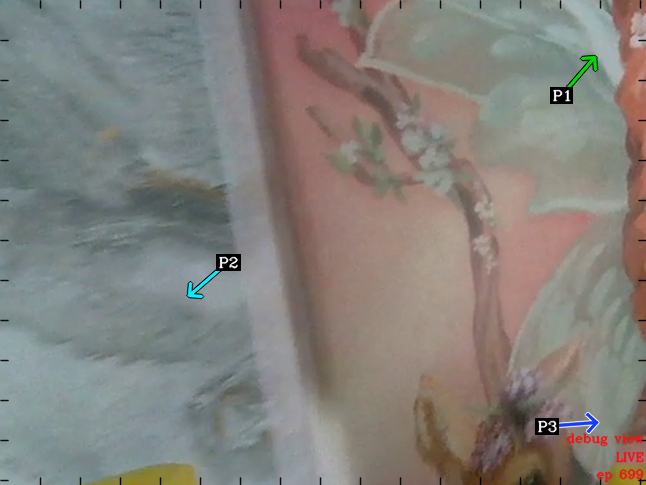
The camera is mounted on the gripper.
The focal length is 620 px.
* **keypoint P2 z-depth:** 162 mm
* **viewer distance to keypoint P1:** 94 mm
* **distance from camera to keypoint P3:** 95 mm
